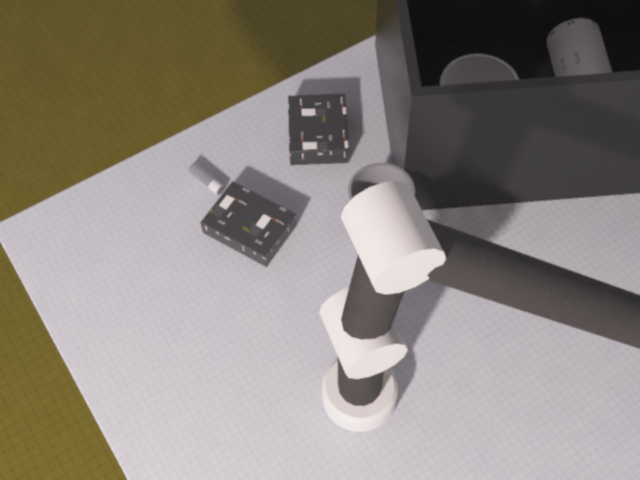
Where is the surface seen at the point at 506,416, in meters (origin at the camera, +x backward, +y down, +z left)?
(-1.019, 0.187, -0.197)

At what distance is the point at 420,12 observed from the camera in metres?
1.211

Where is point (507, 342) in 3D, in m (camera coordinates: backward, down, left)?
(-1.061, 0.113, -0.207)

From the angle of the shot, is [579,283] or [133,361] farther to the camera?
[133,361]

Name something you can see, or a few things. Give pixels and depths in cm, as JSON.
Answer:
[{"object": "box", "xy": [249, 223], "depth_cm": 111.1}]

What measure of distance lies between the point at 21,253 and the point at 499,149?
562 mm

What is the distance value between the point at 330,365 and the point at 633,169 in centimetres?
41.9

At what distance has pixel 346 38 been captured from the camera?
2268 millimetres

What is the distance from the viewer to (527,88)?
37.76 inches

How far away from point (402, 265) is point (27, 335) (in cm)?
135.3

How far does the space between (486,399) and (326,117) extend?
39.4 centimetres

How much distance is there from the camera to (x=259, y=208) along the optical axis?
112.1 centimetres

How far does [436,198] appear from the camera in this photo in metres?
1.126

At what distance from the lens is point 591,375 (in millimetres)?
1040

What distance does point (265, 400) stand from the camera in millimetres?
1032

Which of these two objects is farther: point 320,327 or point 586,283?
point 320,327

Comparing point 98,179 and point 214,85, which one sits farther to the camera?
point 214,85

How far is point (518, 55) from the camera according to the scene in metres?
1.259
